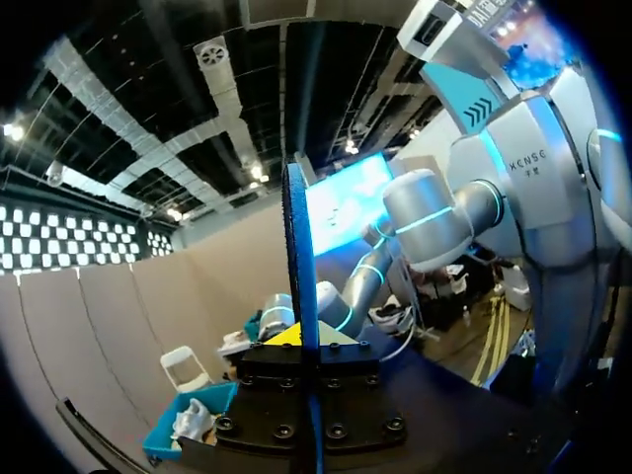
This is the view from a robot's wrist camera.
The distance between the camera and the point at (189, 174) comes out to 20 feet.
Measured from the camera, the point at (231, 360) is 5 feet away.
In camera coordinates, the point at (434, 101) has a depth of 21 feet.
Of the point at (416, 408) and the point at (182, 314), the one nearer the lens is the point at (416, 408).
